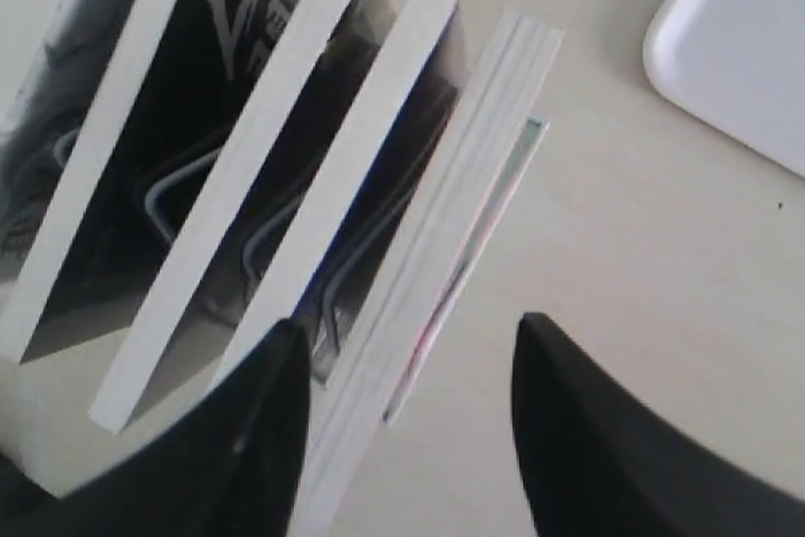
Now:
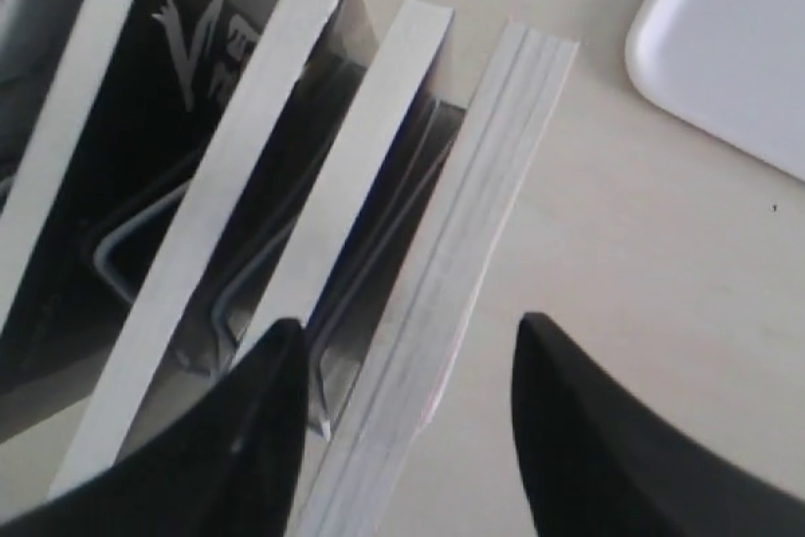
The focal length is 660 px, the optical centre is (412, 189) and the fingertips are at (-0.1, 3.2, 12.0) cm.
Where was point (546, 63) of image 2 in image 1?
[535, 49]
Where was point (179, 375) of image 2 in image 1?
[203, 324]
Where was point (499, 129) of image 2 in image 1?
[490, 105]
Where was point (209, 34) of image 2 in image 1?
[250, 14]
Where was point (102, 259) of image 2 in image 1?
[151, 202]
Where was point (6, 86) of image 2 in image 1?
[75, 51]
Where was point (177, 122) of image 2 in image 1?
[220, 88]
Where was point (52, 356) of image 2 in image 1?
[105, 285]
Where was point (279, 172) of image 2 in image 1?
[306, 136]
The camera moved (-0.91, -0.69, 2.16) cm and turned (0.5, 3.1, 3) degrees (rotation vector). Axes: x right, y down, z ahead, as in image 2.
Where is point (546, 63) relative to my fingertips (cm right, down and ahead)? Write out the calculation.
Same point in image 1: (535, 49)
Lens distortion: small
With the camera's turn undone = (535, 49) rotated by (-0.5, -3.1, -3) degrees = (491, 51)
Parallax in x = 491 - 546 = -55 px
Pixels from centre = 491 - 412 = 79 px
Depth = (focal length × move right - pixels from centre × move ahead) / parallax = (660 × (-0.91) - 79 × 2.16) / (-55) = (-600.6 - 170.64) / (-55) = -771.24 / (-55) = 14.0 cm
Right of the camera = (x - centre x) × depth / focal length = (546 - 412) × 14.0 / 660 = 2.8 cm
Down from the camera = (y - centre y) × depth / focal length = (63 - 189) × 14.0 / 660 = -2.7 cm
From the fingertips = (right, down, depth) - fingertips = (2.8, -2.7, 14.0) - (-0.1, 3.2, 12.0) = (2.9, -5.9, 2.0) cm
Is that point where the fingertips would close? no
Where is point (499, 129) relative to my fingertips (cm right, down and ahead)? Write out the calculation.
Same point in image 1: (490, 105)
Lens distortion: small
With the camera's turn undone = (490, 105) rotated by (-0.5, -3.1, -3) degrees = (450, 108)
Parallax in x = 450 - 499 = -49 px
Pixels from centre = 450 - 412 = 38 px
Depth = (focal length × move right - pixels from centre × move ahead) / parallax = (660 × (-0.91) - 38 × 2.16) / (-49) = (-600.6 - 82.08) / (-49) = -682.68 / (-49) = 13.9 cm
Right of the camera = (x - centre x) × depth / focal length = (499 - 412) × 13.9 / 660 = 1.8 cm
Down from the camera = (y - centre y) × depth / focal length = (129 - 189) × 13.9 / 660 = -1.3 cm
From the fingertips = (right, down, depth) - fingertips = (1.8, -1.3, 13.9) - (-0.1, 3.2, 12.0) = (1.9, -4.5, 1.9) cm
Is that point where the fingertips would close? no
